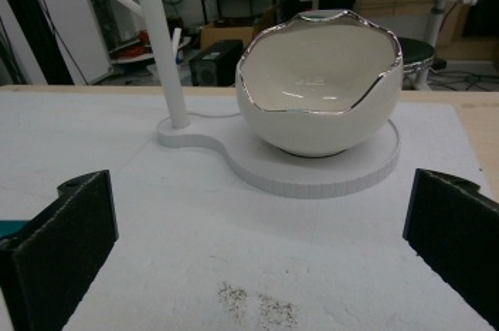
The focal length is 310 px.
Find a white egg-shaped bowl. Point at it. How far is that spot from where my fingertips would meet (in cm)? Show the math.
Where the fingertips would meet: at (251, 187), depth ≈ 11.2 cm
White egg-shaped bowl: at (319, 74), depth ≈ 30.7 cm
Ahead = object depth − fingertip depth = 30.7 − 11.2 = 19.5 cm
Right of the fingertips ≈ 8.4 cm
Down from the fingertips ≈ -10.2 cm
Total distance = √(ahead² + right² + down²) = √(19.5² + 8.4² + (-10.2)²) = 23.6 cm
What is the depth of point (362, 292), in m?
0.18
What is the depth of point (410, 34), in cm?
166.2
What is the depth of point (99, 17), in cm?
258.3
